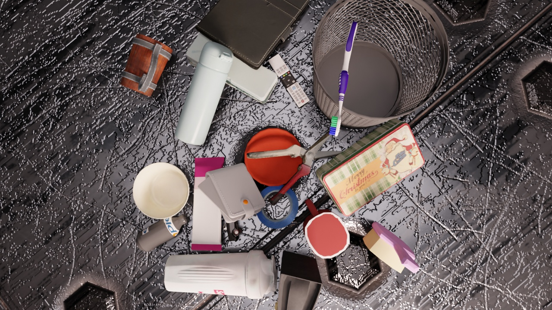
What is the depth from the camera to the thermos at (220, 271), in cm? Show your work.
Opposite edges: (164, 274), (277, 274)
Actual span across the line of sight ~ 22.9 cm
Span in pixels = 277 - 164 = 113 px
Focal length ~ 400 px
Depth = focal length * actual span / span in pixels = 400 * 22.9 / 113 = 81.1 cm
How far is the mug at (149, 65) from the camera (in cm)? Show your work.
Opposite edges: (154, 39), (133, 90)
Actual span across the line of sight ~ 11.5 cm
Span in pixels = sqrt((154 - 133)**2 + (90 - 39)**2) = 55 px
Depth = focal length * actual span / span in pixels = 400 * 11.5 / 55 = 83.6 cm
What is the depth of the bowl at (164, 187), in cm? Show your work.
Opposite edges: (132, 190), (189, 190)
Actual span across the line of sight ~ 11.9 cm
Span in pixels = 189 - 132 = 57 px
Depth = focal length * actual span / span in pixels = 400 * 11.9 / 57 = 83.5 cm
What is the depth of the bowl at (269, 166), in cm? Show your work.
Opposite edges: (273, 127), (273, 186)
Actual span across the line of sight ~ 12.4 cm
Span in pixels = 186 - 127 = 59 px
Depth = focal length * actual span / span in pixels = 400 * 12.4 / 59 = 84.1 cm
